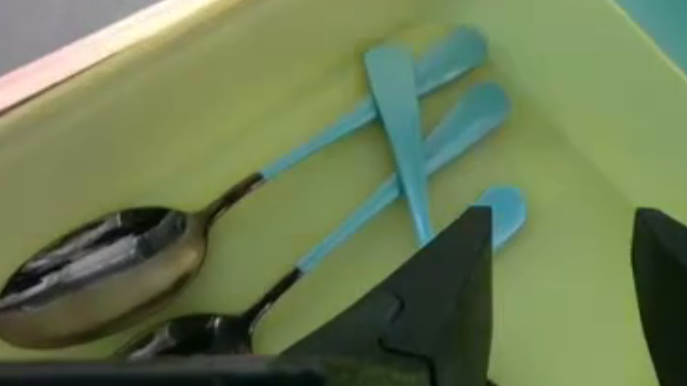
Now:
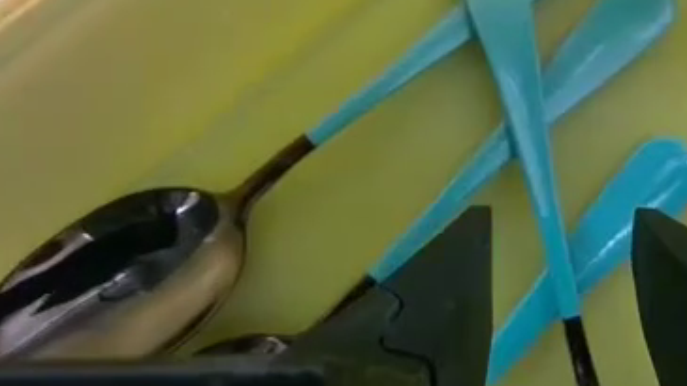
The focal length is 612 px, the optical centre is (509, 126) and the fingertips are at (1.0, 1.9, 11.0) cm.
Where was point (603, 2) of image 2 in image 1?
[465, 100]
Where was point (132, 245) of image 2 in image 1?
[125, 240]
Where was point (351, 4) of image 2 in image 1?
[296, 90]
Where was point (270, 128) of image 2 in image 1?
[229, 169]
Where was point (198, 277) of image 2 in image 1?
[172, 262]
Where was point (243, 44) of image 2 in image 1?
[225, 105]
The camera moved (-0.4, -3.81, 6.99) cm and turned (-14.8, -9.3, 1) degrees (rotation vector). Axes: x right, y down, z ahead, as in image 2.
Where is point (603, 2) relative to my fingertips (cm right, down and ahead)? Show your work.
Same point in image 1: (465, 100)
Lens distortion: small
Without the rotation = (465, 100) rotated by (14.8, 9.3, -1) degrees = (563, -64)
Shift in y = -64 - 2 = -66 px
Pixels from centre = -64 - 126 = -190 px
Depth = (focal length * move down - pixels from centre * move ahead) / shift = (612 * (-3.81) - (-190) * 6.99) / (-66) = (-2331.72 - (-1328.1)) / (-66) = -1003.62 / (-66) = 15.2 cm
Right of the camera = (x - centre x) * depth / focal length = (603 - 509) * 15.2 / 612 = 2.3 cm
Down from the camera = (y - centre y) * depth / focal length = (2 - 126) * 15.2 / 612 = -3.1 cm
From the fingertips = (right, down, depth) - fingertips = (2.3, -3.1, 15.2) - (1.0, 1.9, 11.0) = (1.3, -5.0, 4.2) cm
Between the fingers? no
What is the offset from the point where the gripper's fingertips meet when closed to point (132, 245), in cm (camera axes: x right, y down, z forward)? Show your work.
Same point in image 1: (125, 240)
Lens distortion: small
Without the rotation = (125, 240) rotated by (14.8, 9.3, -1) degrees = (257, 83)
Shift in y = 83 - 245 = -162 px
Pixels from centre = 83 - 126 = -43 px
Depth = (focal length * move down - pixels from centre * move ahead) / shift = (612 * (-3.81) - (-43) * 6.99) / (-162) = (-2331.72 - (-300.57)) / (-162) = -2031.15 / (-162) = 12.5 cm
Right of the camera = (x - centre x) * depth / focal length = (132 - 509) * 12.5 / 612 = -7.7 cm
Down from the camera = (y - centre y) * depth / focal length = (245 - 126) * 12.5 / 612 = 2.4 cm
From the fingertips = (right, down, depth) - fingertips = (-7.7, 2.4, 12.5) - (1.0, 1.9, 11.0) = (-8.7, 0.5, 1.5) cm
Between the fingers? no
